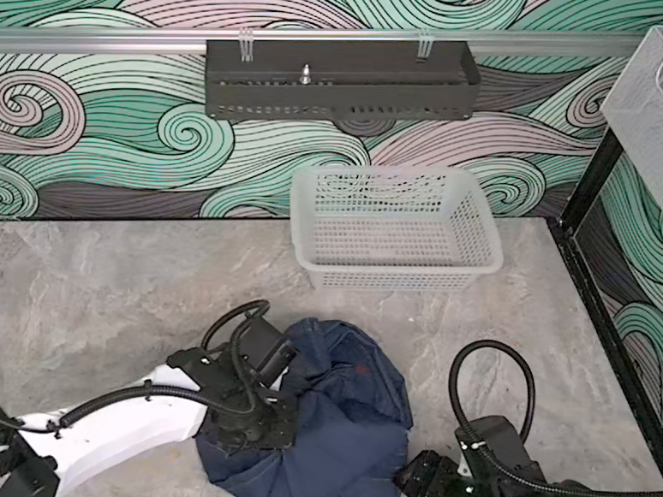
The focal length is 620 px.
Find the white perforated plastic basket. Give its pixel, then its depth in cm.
(355, 227), 123.9 cm
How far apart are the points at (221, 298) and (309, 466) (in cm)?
37.8
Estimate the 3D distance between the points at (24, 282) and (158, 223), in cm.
28.3
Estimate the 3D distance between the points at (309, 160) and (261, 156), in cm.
9.4
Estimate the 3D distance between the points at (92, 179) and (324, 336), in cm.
59.6
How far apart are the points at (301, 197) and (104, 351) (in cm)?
45.7
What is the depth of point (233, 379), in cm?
65.0
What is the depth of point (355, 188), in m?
1.239
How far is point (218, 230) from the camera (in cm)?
123.7
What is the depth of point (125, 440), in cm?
53.0
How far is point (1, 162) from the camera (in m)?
1.188
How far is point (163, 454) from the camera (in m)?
0.930
